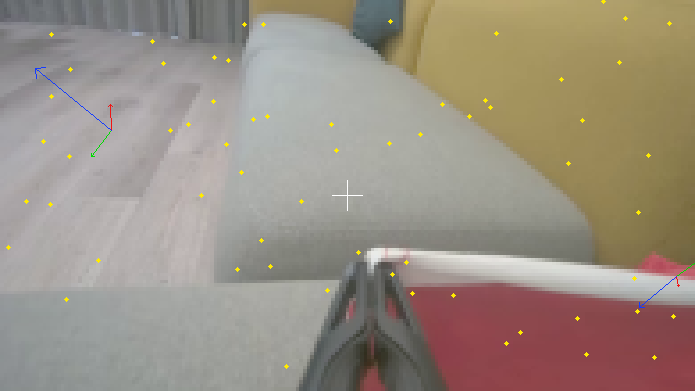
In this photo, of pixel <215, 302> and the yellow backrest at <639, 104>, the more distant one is the yellow backrest at <639, 104>.
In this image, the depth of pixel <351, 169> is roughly 52 centimeters.
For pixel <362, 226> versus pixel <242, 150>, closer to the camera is pixel <362, 226>.
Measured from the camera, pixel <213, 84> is 214 centimeters away.
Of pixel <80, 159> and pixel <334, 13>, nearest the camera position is pixel <80, 159>.
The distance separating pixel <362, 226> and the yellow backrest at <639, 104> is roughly 48 centimeters.
